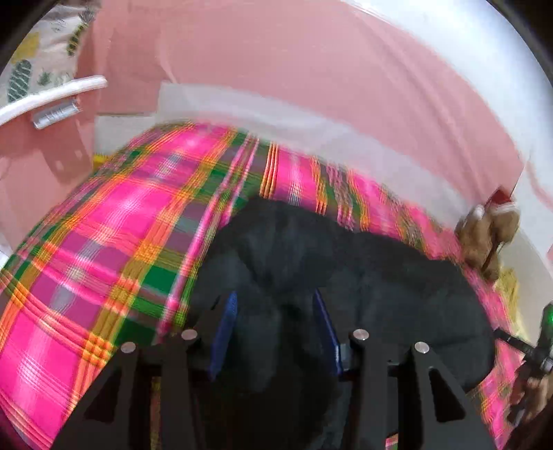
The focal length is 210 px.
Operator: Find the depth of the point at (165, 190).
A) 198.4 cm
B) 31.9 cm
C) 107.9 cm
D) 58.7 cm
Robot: B)
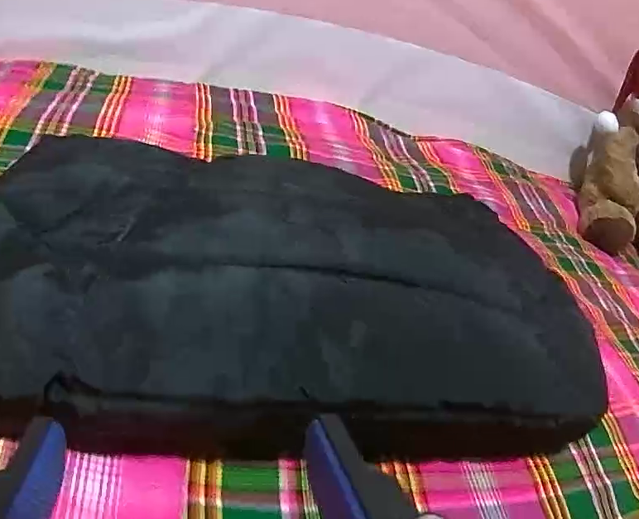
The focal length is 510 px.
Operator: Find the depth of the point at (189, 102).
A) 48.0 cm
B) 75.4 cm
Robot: B)
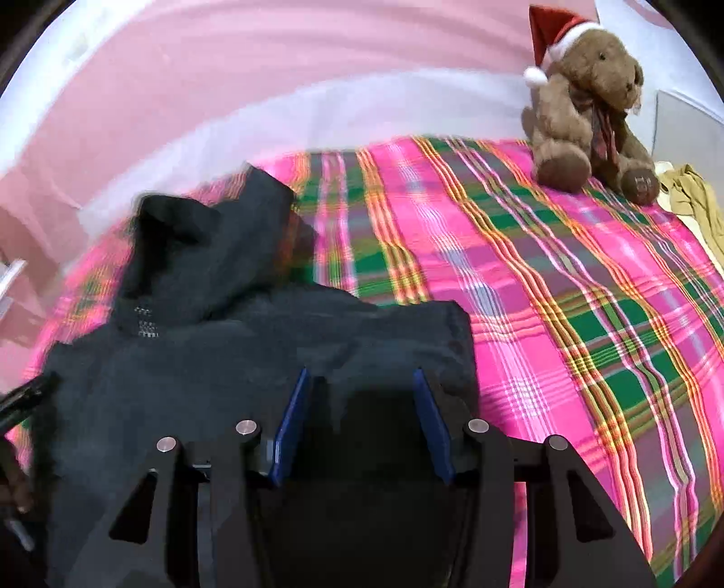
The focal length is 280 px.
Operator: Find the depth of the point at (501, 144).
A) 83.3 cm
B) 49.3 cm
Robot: B)
